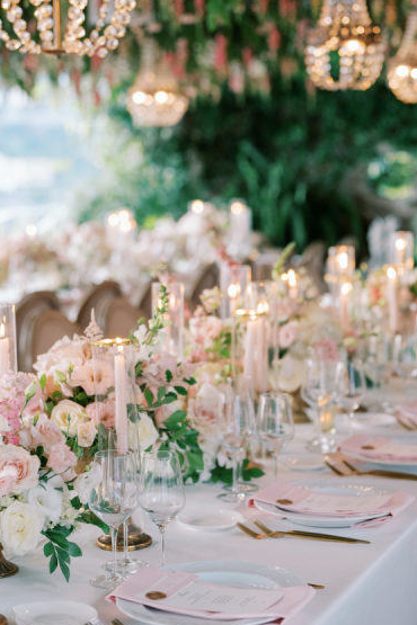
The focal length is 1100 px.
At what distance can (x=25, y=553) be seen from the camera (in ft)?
6.08

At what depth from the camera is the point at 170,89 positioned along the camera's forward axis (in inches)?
347

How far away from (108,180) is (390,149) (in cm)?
320

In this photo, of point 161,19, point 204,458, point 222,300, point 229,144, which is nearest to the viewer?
point 204,458

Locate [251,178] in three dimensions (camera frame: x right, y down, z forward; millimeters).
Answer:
(471, -1454, 11847)

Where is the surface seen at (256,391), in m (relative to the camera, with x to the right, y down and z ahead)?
(0.13, 0.21, 2.90)

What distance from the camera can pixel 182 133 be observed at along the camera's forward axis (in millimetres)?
12070

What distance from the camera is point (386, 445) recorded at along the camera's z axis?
2.76 m

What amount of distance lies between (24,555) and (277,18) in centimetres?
627

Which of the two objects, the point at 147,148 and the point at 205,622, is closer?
the point at 205,622

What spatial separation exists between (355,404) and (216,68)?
697 cm

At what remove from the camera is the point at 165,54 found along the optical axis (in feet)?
28.6

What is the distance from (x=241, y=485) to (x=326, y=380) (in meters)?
0.47

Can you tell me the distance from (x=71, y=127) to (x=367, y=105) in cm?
345

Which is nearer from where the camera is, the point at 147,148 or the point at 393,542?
the point at 393,542

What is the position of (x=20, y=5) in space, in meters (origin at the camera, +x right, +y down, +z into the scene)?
(-0.93, -1.52, 5.37)

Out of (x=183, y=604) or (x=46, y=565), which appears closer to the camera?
(x=183, y=604)

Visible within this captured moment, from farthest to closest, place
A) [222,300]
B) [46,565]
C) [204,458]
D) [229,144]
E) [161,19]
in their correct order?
[229,144] > [161,19] > [222,300] > [204,458] > [46,565]

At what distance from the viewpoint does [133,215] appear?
478 inches

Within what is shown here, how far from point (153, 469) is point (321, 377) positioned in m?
1.03

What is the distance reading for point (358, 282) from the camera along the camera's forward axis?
3923mm

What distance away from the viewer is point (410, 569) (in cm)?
221

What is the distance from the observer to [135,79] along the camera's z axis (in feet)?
30.3
